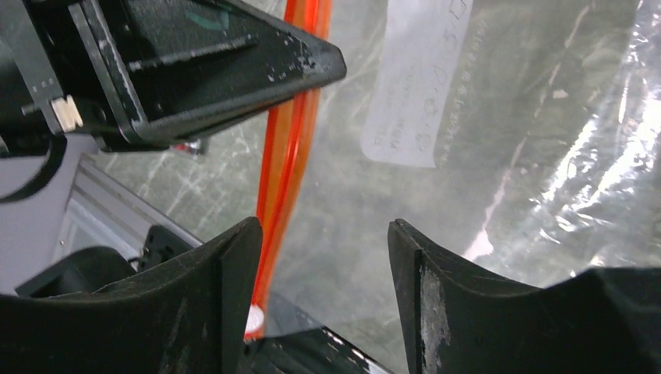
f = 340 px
The estimated depth of pixel (341, 89) from the camera is 0.319 m.
The distance from the camera to pixel (560, 220) comes out to 0.238 m.
In this photo, of pixel (5, 141) and pixel (75, 305), the more distant one is pixel (5, 141).
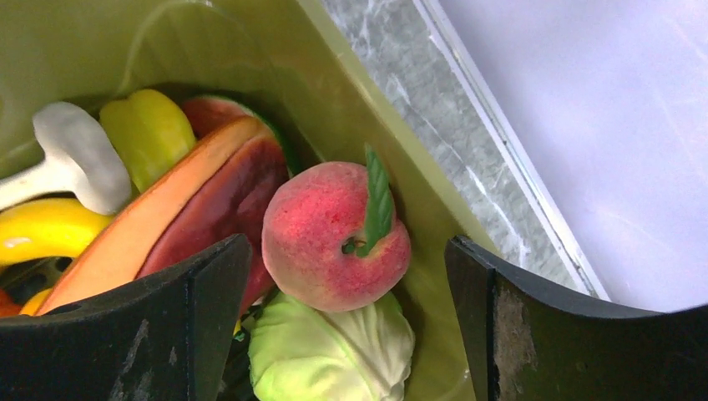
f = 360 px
The estimated depth of pixel (557, 166) from the camera is 0.367 m.
The distance from the camera to pixel (573, 354) comes out to 0.060 m.
In this photo, of pixel (133, 220) and pixel (252, 120), the more distant one is pixel (252, 120).
